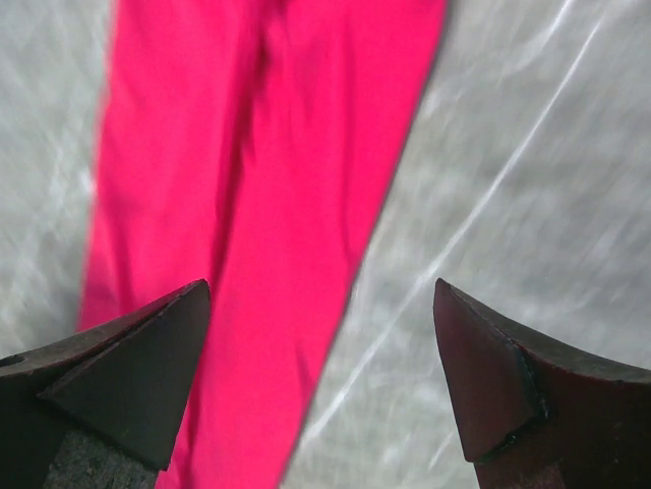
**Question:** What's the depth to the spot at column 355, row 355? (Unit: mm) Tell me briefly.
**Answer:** Depth: 276 millimeters.

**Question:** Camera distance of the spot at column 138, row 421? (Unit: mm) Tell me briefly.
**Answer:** 97 millimeters, roughly.

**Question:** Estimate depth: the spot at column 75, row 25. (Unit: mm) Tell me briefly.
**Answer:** 298 millimeters, roughly.

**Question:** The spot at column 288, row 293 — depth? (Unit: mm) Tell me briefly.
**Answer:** Maybe 278 millimeters.

